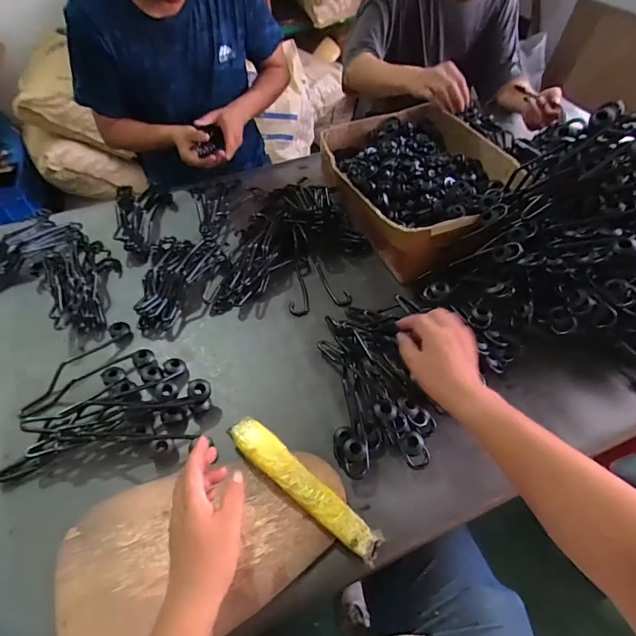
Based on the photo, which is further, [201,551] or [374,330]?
[374,330]

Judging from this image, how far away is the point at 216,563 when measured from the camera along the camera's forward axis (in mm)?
393

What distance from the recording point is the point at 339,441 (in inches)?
23.24

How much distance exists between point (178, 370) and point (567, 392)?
633mm

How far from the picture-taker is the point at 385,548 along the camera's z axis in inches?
22.04

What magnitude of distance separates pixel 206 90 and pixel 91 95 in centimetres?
25.7

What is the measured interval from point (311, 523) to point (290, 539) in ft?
0.102

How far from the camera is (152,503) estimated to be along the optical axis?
0.552 meters

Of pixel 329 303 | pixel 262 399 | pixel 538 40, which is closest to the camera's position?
pixel 262 399

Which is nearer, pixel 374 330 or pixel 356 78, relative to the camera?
pixel 374 330

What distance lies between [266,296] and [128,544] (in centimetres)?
44.2

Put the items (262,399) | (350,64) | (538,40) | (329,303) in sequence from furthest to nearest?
(538,40)
(350,64)
(329,303)
(262,399)

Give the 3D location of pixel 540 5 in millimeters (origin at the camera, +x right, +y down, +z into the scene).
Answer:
(1021, -1438, 1890)

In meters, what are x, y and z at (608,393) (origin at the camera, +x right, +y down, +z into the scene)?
(0.472, 0.123, 0.668)

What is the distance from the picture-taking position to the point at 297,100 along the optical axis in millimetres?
1687

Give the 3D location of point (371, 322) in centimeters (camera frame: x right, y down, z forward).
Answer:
(9.1, 0.8, 70.1)

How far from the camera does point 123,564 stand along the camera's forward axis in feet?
1.625

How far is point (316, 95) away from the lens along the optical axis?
1.805 m

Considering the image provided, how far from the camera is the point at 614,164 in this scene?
589 millimetres

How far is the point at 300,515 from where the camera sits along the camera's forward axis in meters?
0.532

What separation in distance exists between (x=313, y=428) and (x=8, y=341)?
535 mm

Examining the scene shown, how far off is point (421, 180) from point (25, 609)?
2.878 ft

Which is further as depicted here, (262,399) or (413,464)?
(262,399)
